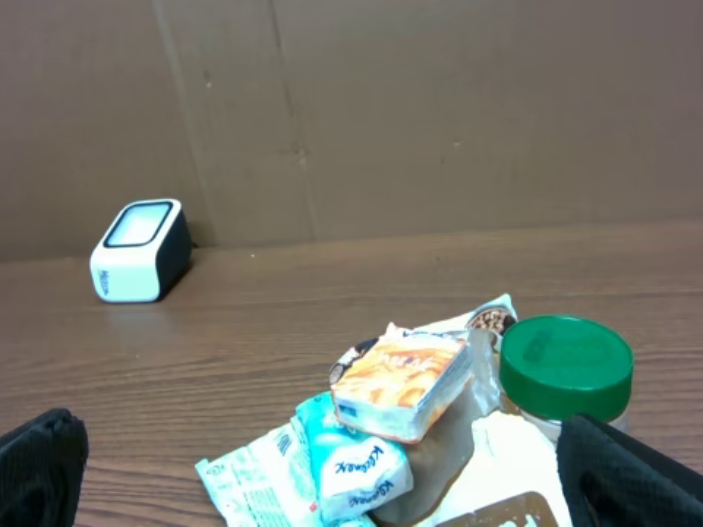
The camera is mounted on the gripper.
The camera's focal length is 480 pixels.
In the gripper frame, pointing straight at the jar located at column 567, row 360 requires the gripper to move down.
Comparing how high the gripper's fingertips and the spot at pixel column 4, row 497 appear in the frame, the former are higher.
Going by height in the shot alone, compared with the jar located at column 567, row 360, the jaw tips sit lower.
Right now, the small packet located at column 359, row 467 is 0.156m from the gripper tips.
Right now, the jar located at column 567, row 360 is 0.195m from the gripper tips.
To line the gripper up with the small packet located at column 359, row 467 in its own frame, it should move 0.013m to the right and 0.120m down.
